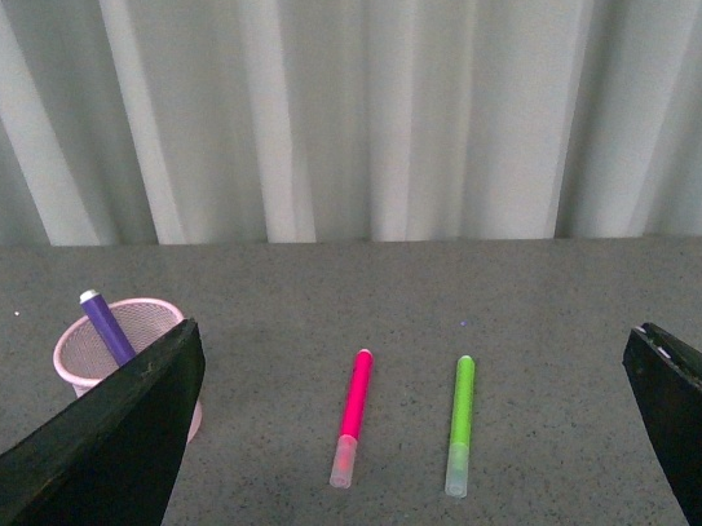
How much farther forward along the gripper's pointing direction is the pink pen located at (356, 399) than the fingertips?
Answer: about 22.3 centimeters
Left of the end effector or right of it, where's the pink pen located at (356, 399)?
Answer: left
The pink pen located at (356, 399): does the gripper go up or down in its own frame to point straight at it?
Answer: down
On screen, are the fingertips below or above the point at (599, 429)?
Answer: above
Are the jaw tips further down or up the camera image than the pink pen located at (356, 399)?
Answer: up
